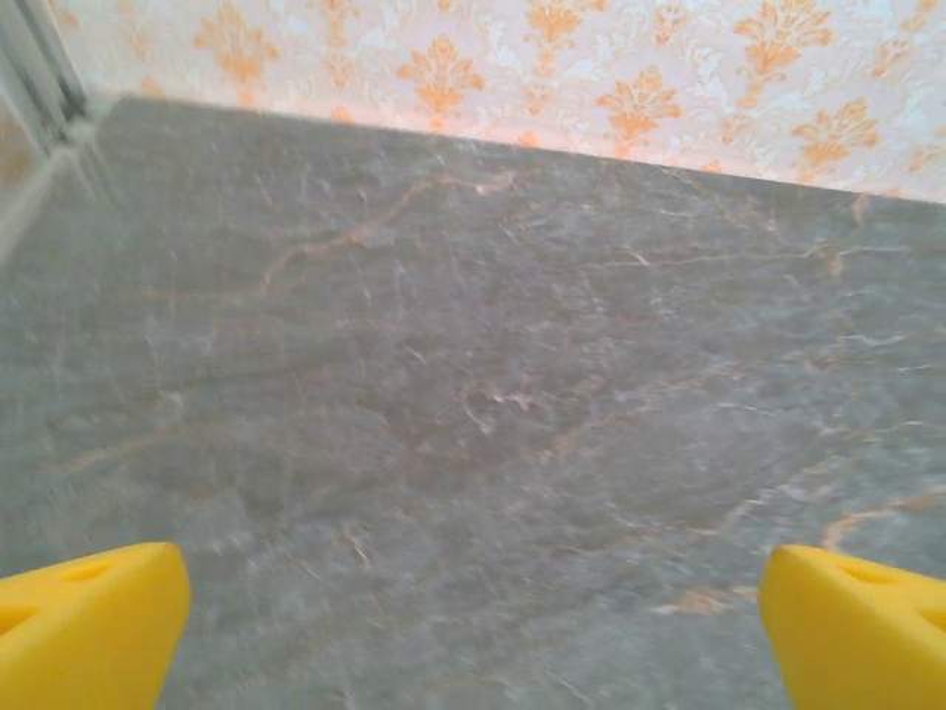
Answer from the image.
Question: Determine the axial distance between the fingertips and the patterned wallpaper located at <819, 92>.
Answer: 36.2 centimetres from the fingertips.

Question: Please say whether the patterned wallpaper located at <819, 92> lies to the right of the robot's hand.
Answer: Yes.

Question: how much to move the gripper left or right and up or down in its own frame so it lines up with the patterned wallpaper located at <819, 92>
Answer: You'd move 23.2 centimetres to the right and 6.3 centimetres up.

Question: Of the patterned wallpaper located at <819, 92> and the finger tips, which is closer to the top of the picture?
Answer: The patterned wallpaper located at <819, 92> is closer to the top edge than the finger tips.

